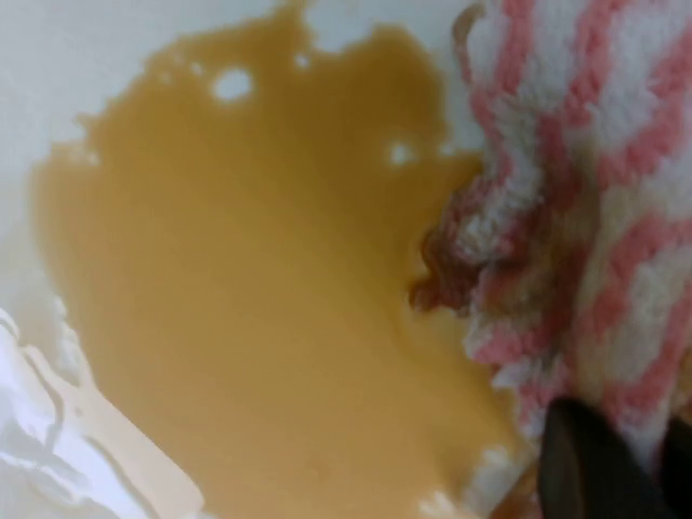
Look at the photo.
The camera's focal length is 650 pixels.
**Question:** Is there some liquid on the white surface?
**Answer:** Yes, there is.

**Question:** Please tell me the depth of point (213,274) as seen from the camera. Measure in meters.
**Answer:** 0.142

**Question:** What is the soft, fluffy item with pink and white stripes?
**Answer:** A cloth

**Question:** Tell me the distance from the viewpoint to point (96,386). Measure in meters.
**Answer:** 0.155

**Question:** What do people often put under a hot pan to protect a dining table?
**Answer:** A trivet

**Question:** i need the depth for the puddle @ (249,281)
Measure in meters.
**Answer:** 0.140

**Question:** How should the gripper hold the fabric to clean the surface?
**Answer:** Grip it firmly in a bunch and press it gently against the surface while wiping.

